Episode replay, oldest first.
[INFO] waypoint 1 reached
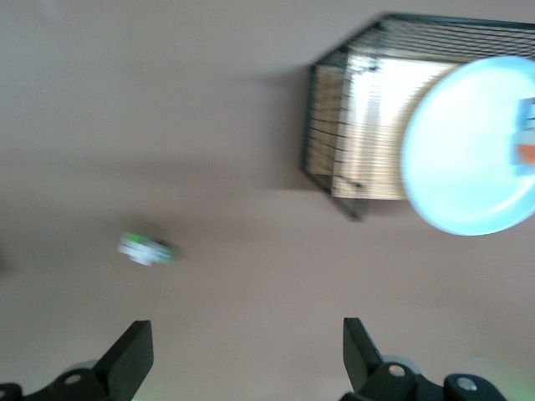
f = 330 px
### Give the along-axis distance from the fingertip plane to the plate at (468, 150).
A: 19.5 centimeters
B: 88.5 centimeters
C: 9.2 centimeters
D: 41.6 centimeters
A

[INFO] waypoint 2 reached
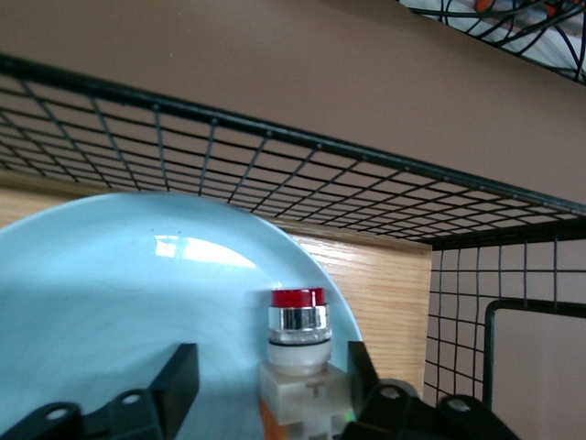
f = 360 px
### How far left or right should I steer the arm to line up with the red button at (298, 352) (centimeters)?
1.2 centimeters to the right

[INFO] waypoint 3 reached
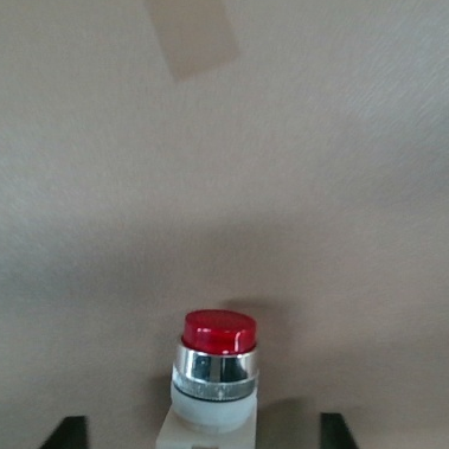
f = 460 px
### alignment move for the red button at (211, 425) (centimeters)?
0.3 centimeters to the right, then 1.2 centimeters up

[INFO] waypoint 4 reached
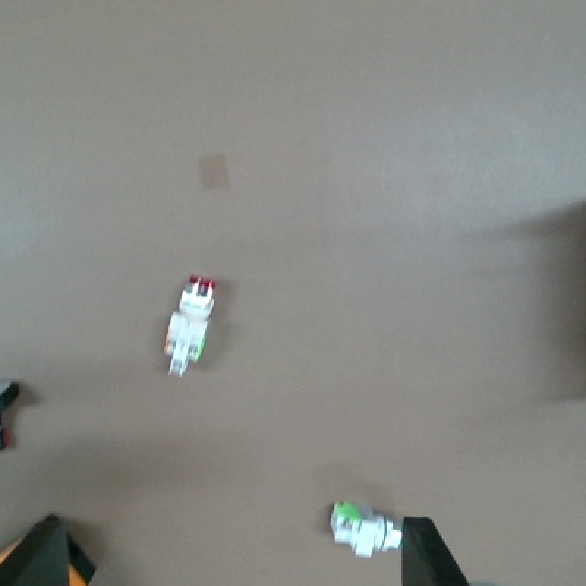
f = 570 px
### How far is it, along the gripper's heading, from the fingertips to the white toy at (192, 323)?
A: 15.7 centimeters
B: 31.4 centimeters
B

